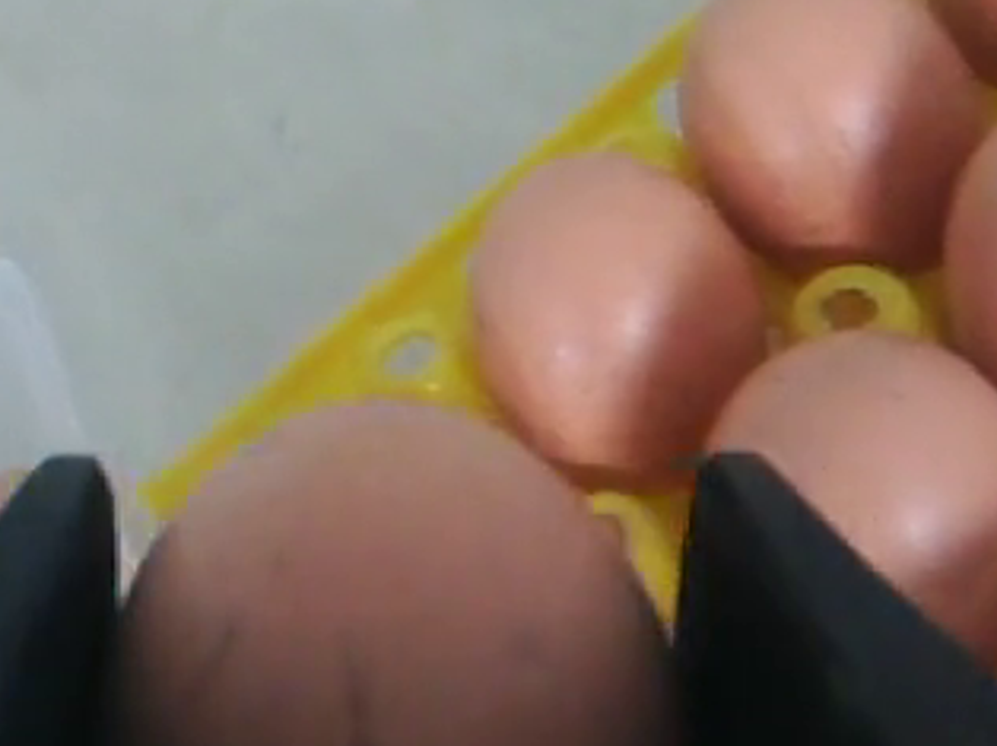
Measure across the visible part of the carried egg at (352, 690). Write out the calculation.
Real span ≈ 3.6 cm
Opposite edges: (115, 690), (671, 690)
Apparent span = 671 - 115 = 556 px
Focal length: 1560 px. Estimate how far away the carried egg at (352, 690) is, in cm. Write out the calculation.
Depth = focal length · real span / apparent span = 1560 · 3.6 / 556 = 10.1 cm
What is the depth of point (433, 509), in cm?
10.3
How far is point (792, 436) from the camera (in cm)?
18.4
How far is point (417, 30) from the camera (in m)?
0.38
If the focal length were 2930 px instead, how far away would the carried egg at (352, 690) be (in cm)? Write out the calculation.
Depth = focal length · real span / apparent span = 2930 · 3.6 / 556 = 19.0 cm
